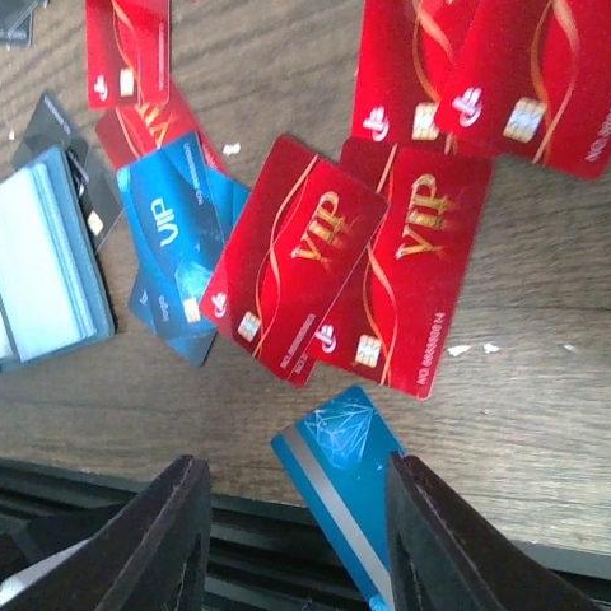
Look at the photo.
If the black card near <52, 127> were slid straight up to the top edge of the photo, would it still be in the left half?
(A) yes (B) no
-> A
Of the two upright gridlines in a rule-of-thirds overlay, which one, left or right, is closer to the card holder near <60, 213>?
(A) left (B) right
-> A
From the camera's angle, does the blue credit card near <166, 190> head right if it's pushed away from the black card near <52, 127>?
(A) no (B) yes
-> B
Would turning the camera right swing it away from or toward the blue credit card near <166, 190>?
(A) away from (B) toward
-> A
